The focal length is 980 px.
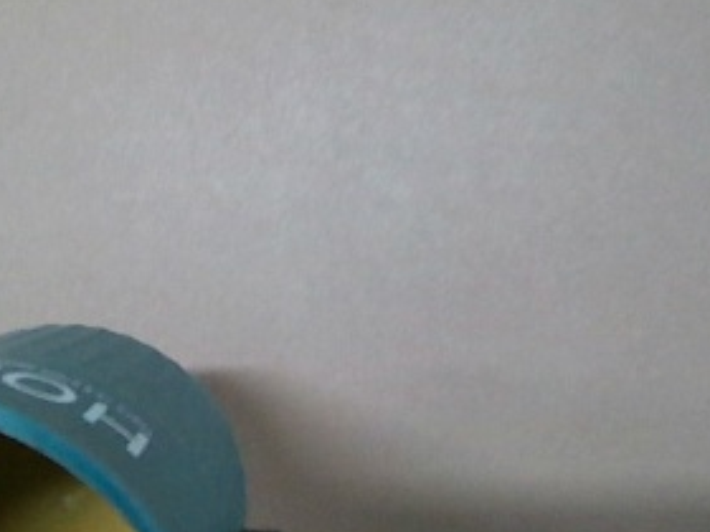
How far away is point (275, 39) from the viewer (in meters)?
0.26

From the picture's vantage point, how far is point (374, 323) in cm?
25.2

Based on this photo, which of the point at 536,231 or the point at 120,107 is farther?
the point at 120,107

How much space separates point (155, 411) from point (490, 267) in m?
0.12

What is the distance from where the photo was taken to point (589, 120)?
0.804 feet

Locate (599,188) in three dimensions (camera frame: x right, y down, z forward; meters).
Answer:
(0.060, -0.019, 0.244)

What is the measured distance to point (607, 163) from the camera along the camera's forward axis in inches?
9.59

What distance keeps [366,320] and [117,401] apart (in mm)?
115

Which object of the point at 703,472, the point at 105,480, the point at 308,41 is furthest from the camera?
the point at 308,41

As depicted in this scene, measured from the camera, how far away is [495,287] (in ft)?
0.81

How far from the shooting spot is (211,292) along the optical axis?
0.26 m

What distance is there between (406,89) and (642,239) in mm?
69

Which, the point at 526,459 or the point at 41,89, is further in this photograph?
the point at 41,89

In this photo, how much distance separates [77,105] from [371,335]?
0.342 ft

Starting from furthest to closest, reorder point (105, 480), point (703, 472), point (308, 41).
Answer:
point (308, 41), point (703, 472), point (105, 480)

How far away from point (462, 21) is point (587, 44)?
32 mm

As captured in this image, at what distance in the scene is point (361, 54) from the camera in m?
0.26

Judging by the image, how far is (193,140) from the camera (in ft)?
0.86

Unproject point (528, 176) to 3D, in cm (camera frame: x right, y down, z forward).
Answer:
(4.3, -2.3, 24.7)

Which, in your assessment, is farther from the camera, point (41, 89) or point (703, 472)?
point (41, 89)

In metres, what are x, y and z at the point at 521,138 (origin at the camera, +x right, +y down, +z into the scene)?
(0.041, -0.032, 0.248)

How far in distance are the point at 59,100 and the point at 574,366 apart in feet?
0.51

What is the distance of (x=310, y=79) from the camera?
0.844 ft
